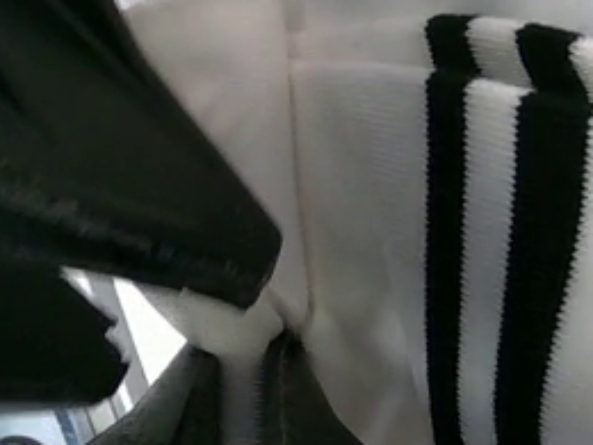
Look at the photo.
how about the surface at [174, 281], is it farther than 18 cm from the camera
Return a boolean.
False
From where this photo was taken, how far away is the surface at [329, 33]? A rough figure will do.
11 cm.
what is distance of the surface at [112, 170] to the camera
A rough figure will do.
9 cm.
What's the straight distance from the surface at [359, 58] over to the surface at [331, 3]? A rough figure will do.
1 cm.
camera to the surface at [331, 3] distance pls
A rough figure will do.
11 cm.
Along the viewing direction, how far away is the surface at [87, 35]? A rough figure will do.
10 cm.
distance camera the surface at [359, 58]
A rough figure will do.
11 cm.
